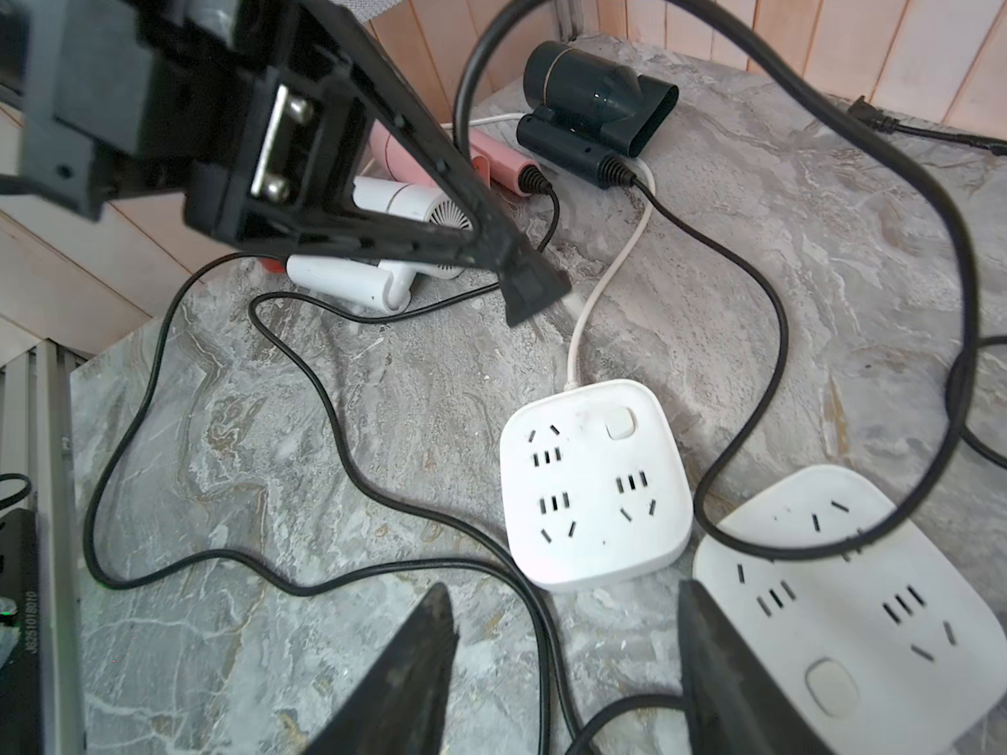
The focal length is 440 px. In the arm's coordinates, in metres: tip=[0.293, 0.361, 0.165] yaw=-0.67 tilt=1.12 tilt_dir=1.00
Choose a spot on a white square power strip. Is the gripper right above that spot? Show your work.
White square power strip: pixel (595, 486)
Spot straight below the gripper: (632, 666)
Gap right in the picture ≈ -0.011 m
Gap up in the picture ≈ 0.073 m
Picture right, in the arm's axes = (cos(yaw), sin(yaw)) = (cos(-0.67), sin(-0.67)) = (0.784, -0.621)
Picture up, in the arm's axes = (-sin(yaw), cos(yaw)) = (0.621, 0.784)
Move = gap right * picture right + gap up * picture up = -0.011 * (0.784, -0.621) + 0.073 * (0.621, 0.784) = (0.037, 0.064) m
New position = tip + move = (0.293, 0.361) + (0.037, 0.064) = (0.330, 0.425) m
Distance to move = sqrt(0.037^2 + 0.064^2) = 0.074 m
Lined up (within 0.02 m)? 0.074 >= 0.02, so no
